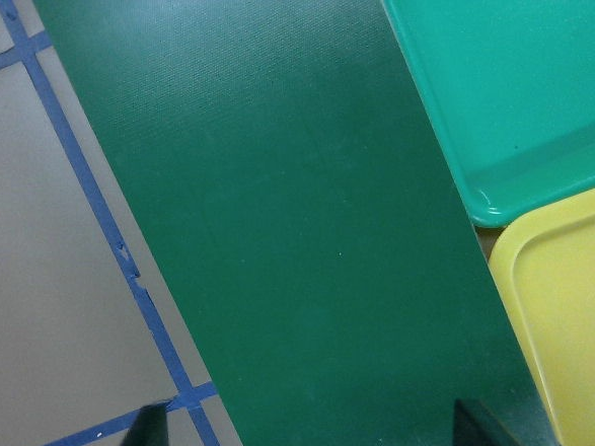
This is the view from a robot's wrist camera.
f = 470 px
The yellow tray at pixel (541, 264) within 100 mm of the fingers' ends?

no

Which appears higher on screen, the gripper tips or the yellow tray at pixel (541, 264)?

the yellow tray at pixel (541, 264)

